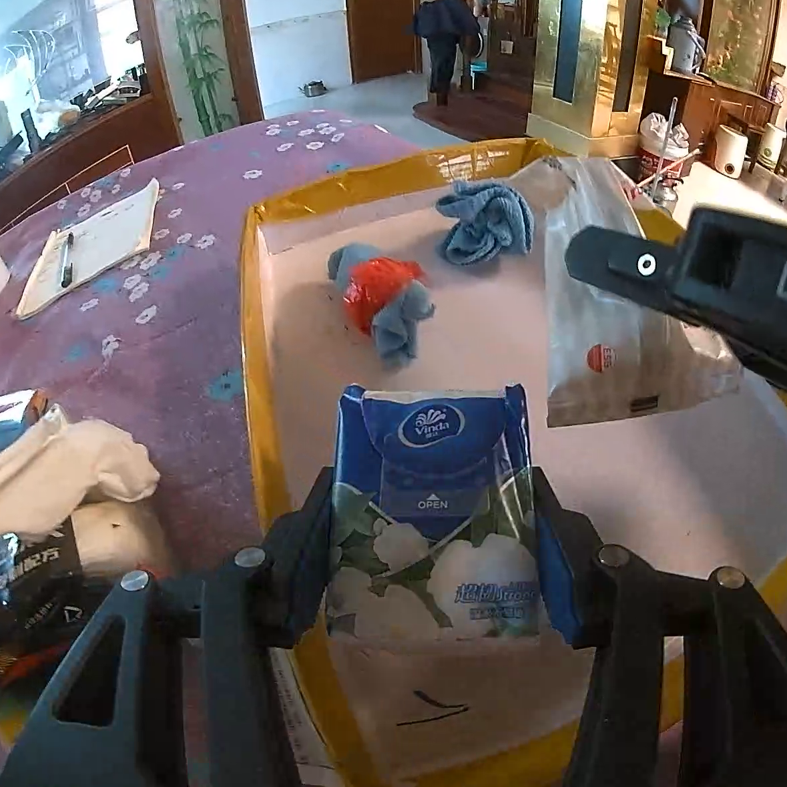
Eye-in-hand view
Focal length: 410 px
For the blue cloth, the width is 4.7 centimeters.
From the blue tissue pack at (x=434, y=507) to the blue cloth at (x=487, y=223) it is 17.7 centimeters.
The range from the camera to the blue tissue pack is 9.6 centimeters.
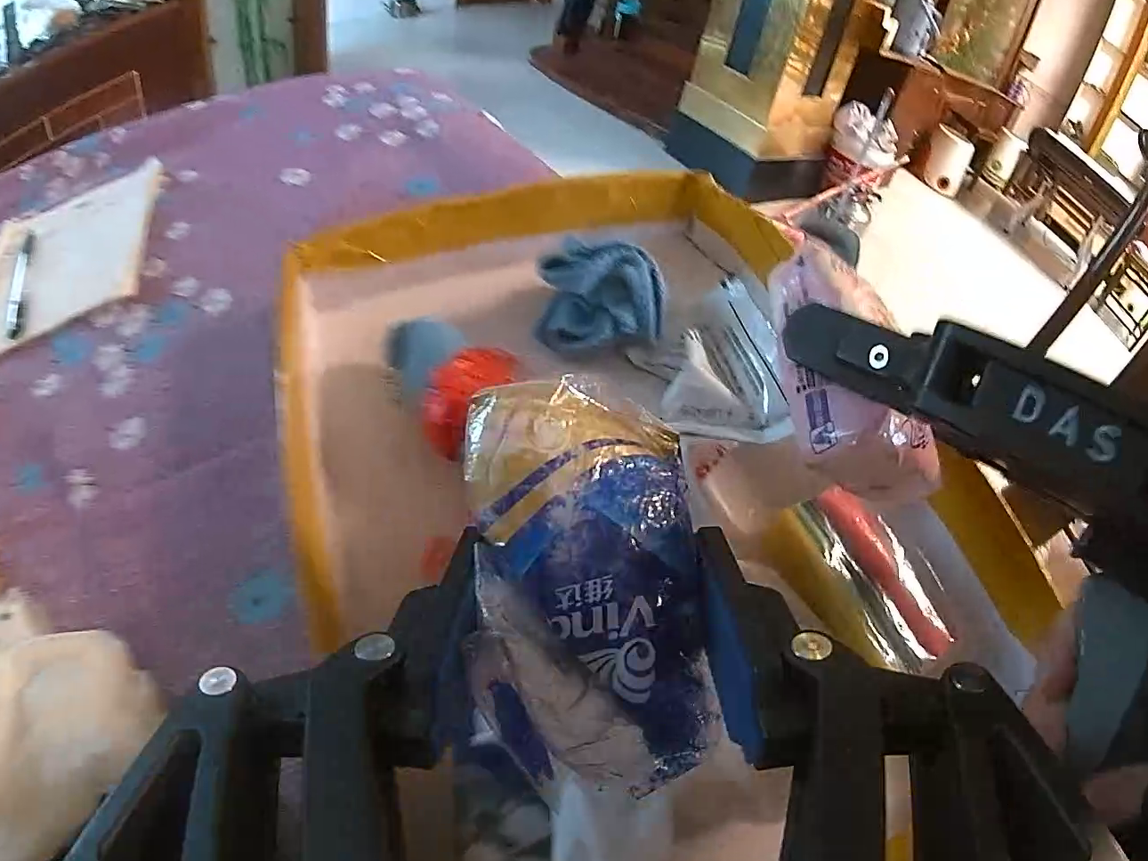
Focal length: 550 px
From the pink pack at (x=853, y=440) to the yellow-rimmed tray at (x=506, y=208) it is 20.3 centimeters.
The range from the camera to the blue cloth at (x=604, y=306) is 23.1 centimeters.
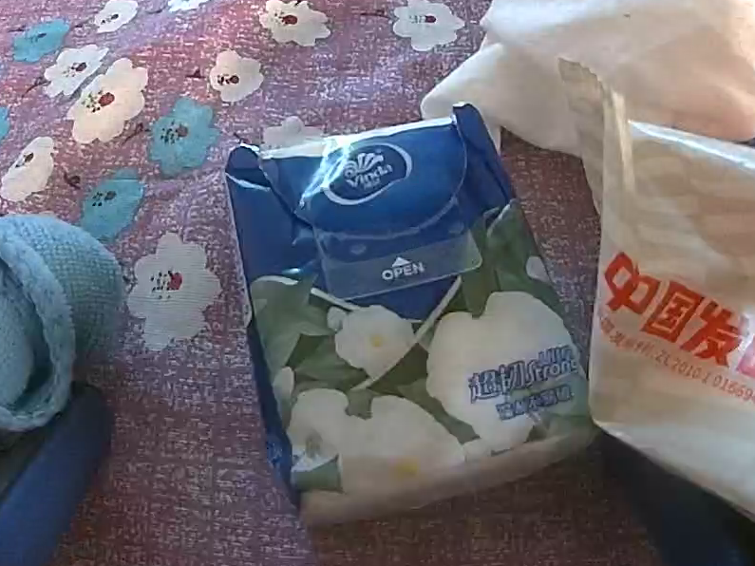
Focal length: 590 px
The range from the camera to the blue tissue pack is 9.8 centimeters.
